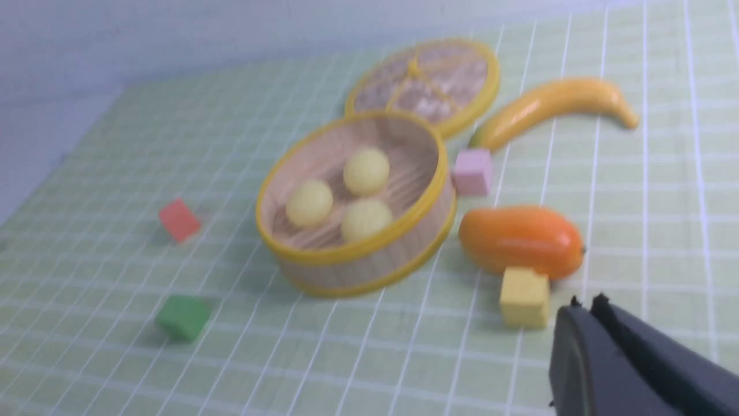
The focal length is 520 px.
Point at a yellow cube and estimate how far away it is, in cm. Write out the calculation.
Position in the image: (523, 297)
Edges: (522, 327), (528, 268)
Size in the image = √((528 - 522)² + (327 - 268)²) = 59 px
Actual size ≈ 5.0 cm
Depth = focal length × actual size / size in the image = 520 × 5.0 / 59 = 44.1 cm
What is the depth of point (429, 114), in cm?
60.2
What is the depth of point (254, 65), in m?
0.927
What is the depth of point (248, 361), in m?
0.511
